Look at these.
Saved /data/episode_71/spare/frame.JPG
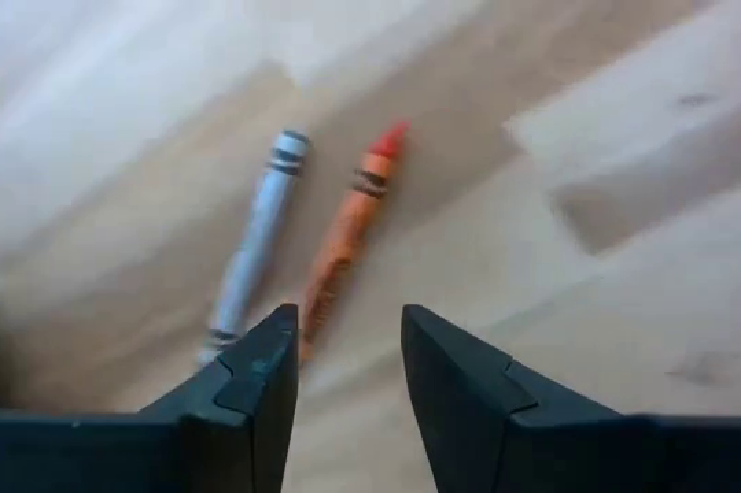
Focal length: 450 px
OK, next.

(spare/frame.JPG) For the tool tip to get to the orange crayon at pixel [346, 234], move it 1mm left, 13mm up and 33mm forward.
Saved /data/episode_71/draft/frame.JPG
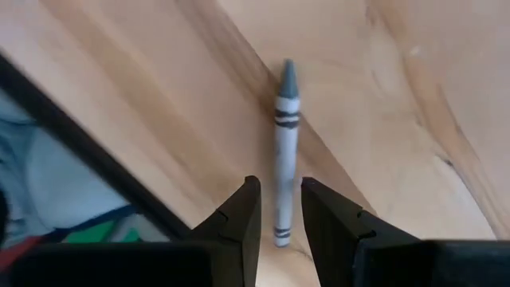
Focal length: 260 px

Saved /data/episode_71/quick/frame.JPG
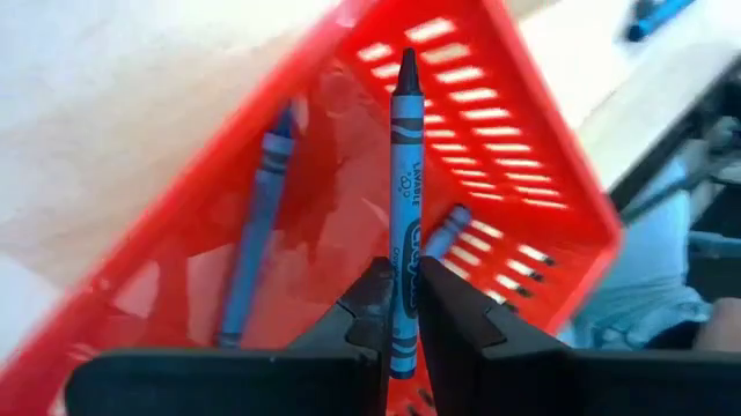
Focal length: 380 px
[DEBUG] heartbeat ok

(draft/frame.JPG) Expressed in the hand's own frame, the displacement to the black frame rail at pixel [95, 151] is 98mm left, 4mm up and 29mm forward.
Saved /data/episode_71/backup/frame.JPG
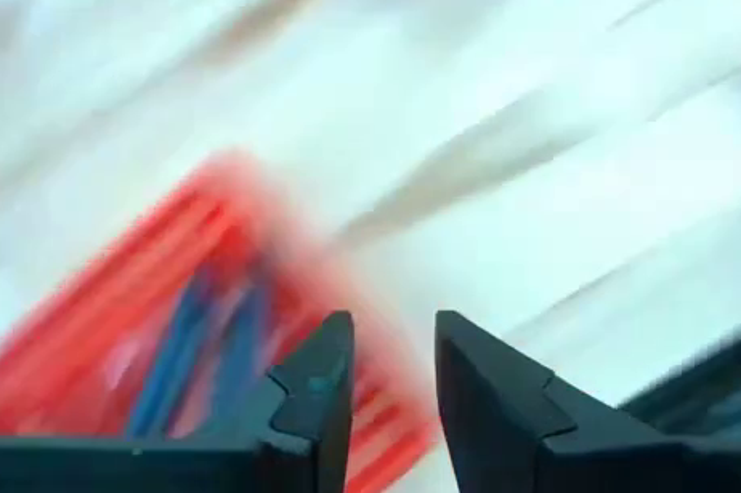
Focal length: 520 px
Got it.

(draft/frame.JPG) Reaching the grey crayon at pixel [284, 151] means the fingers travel 1mm left, 16mm up and 1mm forward.
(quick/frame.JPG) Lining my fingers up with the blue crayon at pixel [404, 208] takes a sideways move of 2mm left.
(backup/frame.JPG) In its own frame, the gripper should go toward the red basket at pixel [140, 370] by 95mm left and 62mm down.
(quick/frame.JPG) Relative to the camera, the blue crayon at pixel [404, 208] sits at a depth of 93mm.
